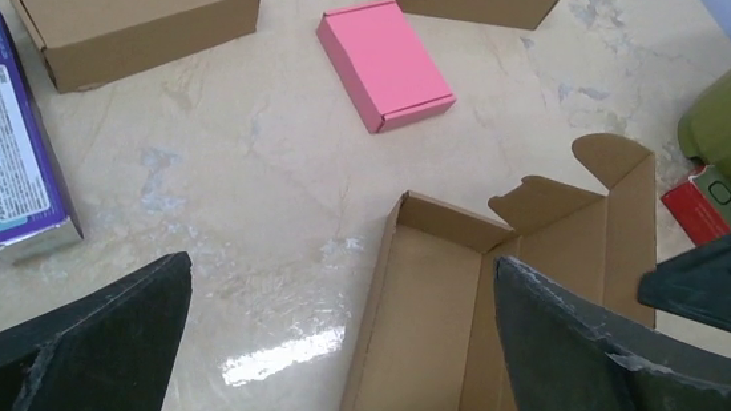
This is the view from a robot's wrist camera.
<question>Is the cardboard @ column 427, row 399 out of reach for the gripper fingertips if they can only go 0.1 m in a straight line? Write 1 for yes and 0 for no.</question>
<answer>1</answer>
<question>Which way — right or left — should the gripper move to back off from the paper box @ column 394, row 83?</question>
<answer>left</answer>
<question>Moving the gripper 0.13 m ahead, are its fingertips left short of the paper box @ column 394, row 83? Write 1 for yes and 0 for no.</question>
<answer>1</answer>
